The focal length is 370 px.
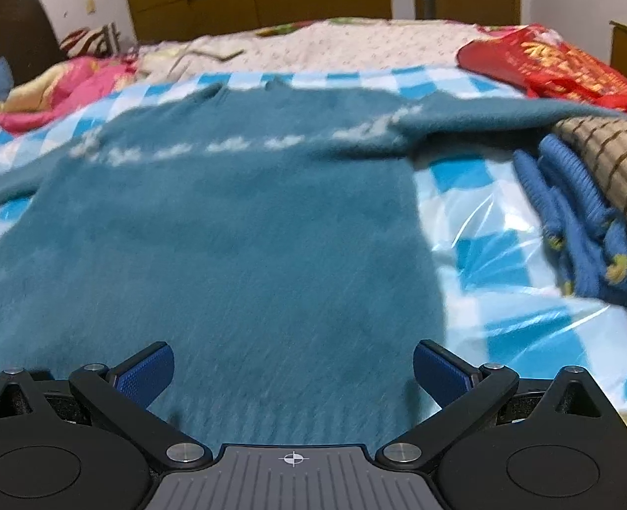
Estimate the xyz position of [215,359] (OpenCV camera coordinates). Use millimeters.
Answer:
(-57, 61, 205)

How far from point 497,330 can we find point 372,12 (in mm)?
2238

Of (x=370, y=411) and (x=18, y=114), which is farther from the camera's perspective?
(x=18, y=114)

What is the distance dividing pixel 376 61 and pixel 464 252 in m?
0.57

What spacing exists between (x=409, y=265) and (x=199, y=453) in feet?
0.68

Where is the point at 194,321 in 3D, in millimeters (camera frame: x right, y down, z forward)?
(-76, 42, 225)

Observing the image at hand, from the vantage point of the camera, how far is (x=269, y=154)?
0.37 meters

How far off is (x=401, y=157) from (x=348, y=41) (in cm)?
68.4

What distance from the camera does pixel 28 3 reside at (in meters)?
0.91

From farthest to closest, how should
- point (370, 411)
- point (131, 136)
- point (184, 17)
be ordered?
point (184, 17) > point (131, 136) > point (370, 411)

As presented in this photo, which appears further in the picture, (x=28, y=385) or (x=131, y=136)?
(x=131, y=136)

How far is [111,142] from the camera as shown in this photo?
0.44 metres

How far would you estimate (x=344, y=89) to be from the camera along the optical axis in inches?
18.82

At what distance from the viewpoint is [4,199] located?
40.9 centimetres

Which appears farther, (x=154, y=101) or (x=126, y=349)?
(x=154, y=101)

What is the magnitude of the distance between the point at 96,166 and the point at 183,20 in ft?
6.85

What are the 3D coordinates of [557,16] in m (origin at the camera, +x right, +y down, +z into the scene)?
(1.725, -1.648, 1.756)

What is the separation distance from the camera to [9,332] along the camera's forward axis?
225 mm

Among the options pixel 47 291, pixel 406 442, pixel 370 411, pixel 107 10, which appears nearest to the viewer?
pixel 406 442

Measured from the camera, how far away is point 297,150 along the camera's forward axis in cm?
36.7

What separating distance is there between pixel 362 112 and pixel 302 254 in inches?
9.25

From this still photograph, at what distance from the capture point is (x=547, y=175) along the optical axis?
27.4 centimetres

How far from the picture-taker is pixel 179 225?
0.981 ft
